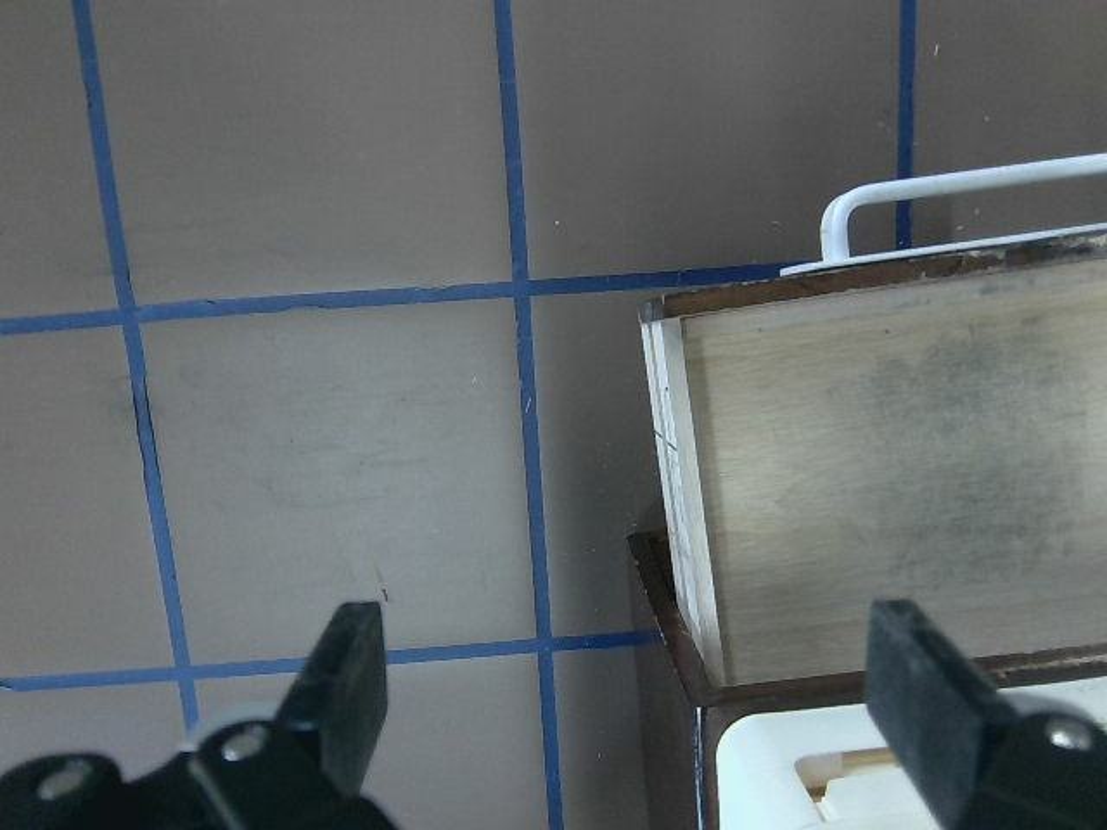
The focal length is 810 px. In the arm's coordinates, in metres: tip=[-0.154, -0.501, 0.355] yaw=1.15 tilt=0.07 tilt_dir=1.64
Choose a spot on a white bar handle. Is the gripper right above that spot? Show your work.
White bar handle: at (1078, 165)
Going straight down, the gripper lands at: (562, 378)
Offset right in the picture ≈ 0.221 m
Offset up in the picture ≈ 0.109 m
Picture right, in the arm's axes = (cos(yaw), sin(yaw)) = (cos(1.15), sin(1.15)) = (0.408, 0.913)
Picture up, in the arm's axes = (-sin(yaw), cos(yaw)) = (-0.913, 0.408)
Move = offset right * picture right + offset up * picture up = 0.221 * (0.408, 0.913) + 0.109 * (-0.913, 0.408) = (-0.009, 0.246) m
Target = tip + move = (-0.154, -0.501) + (-0.009, 0.246) = (-0.163, -0.255) m
Length of the move = sqrt((-0.009)^2 + 0.246^2) = 0.246 m
Lined up (within 0.02 m)? 0.246 >= 0.02, so no
